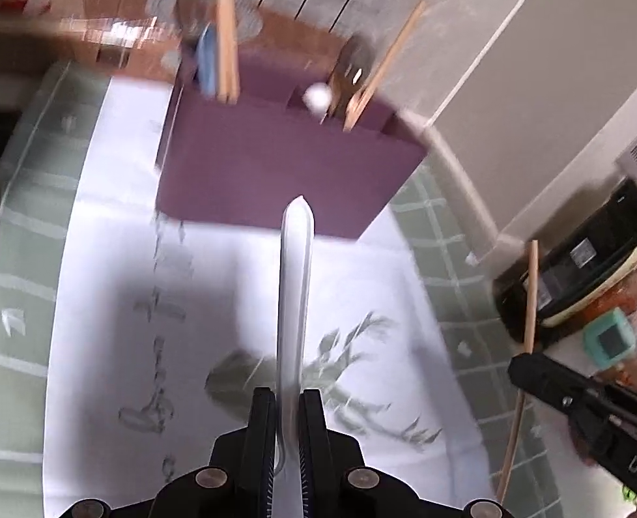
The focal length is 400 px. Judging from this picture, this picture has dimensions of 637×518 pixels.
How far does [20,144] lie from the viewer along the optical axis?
0.233 m

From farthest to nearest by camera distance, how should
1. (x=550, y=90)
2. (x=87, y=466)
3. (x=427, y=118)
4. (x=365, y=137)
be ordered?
(x=427, y=118)
(x=550, y=90)
(x=365, y=137)
(x=87, y=466)

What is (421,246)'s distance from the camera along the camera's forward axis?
406mm

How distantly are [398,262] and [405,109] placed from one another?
0.763 feet

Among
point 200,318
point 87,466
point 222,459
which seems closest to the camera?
point 222,459

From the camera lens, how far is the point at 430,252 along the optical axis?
0.406 metres

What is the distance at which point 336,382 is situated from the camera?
26.0 cm

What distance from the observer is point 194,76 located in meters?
0.224

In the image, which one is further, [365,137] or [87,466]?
[365,137]

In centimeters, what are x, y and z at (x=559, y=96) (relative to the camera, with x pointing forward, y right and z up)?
(33.8, 25.3, 17.2)

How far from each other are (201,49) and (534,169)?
33.2 cm

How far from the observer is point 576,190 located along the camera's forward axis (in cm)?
36.2

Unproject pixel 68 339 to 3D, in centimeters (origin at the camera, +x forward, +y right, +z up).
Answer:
(18.7, -13.7, -4.2)

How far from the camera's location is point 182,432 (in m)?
0.191

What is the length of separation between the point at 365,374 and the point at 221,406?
0.109 metres

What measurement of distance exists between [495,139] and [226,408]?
0.396 metres

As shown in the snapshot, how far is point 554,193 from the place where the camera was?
35.9 cm

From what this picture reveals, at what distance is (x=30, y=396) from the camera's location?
6.11 inches

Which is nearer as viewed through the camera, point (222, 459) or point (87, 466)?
point (222, 459)

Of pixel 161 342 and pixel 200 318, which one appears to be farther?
pixel 200 318

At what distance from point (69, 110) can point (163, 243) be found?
0.540 feet

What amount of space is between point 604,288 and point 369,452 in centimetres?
29.6

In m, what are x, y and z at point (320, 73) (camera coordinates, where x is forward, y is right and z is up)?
(0.301, 0.004, 0.150)
